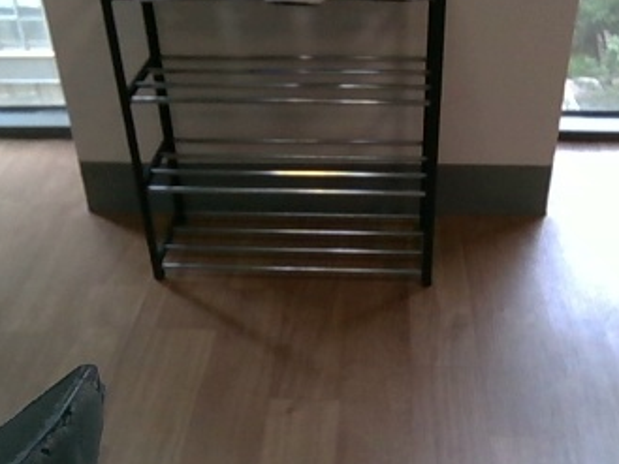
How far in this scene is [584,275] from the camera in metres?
1.298

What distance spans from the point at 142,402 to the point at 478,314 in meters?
0.547

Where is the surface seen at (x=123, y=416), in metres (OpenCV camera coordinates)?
(-0.261, 0.260, 1.073)

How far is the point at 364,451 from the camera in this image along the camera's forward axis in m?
1.004

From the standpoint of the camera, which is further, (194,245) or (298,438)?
(194,245)

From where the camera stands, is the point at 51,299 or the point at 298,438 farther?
the point at 51,299

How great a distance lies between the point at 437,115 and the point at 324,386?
18.77 inches

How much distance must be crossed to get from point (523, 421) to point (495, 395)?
5.9 cm

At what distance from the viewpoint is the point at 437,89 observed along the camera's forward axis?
1.211m

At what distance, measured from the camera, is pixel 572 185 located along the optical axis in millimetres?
1556

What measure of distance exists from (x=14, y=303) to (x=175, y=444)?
0.440 m

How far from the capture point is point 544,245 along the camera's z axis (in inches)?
54.34

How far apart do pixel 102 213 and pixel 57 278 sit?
21.6 centimetres

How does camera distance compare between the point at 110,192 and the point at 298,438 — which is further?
the point at 110,192

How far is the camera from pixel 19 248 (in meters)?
1.420

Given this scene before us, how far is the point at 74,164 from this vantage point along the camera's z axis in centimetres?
168.8

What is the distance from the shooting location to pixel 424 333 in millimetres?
1195

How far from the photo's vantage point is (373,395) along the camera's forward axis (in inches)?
42.80

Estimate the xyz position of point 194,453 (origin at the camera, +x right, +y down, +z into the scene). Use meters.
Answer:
(-0.152, 0.297, 1.015)

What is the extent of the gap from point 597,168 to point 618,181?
6.4 cm

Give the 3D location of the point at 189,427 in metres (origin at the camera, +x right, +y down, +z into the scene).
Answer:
(-0.166, 0.271, 1.052)
